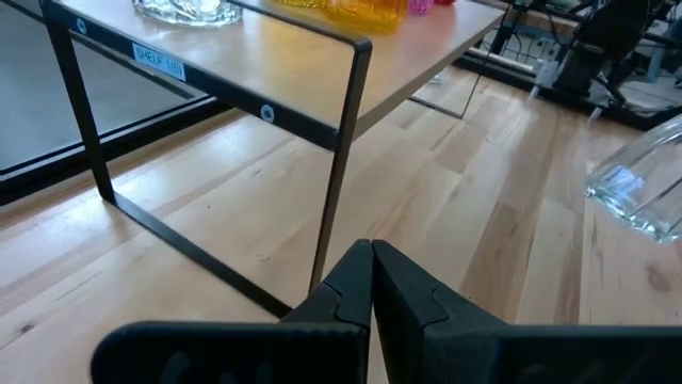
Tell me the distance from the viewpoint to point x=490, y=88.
about 63.0 centimeters

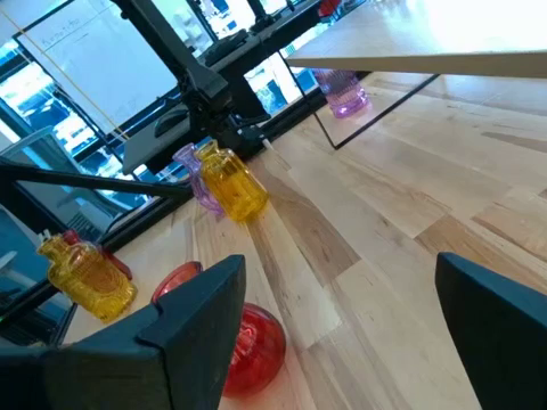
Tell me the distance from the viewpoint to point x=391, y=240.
about 32.3 centimeters

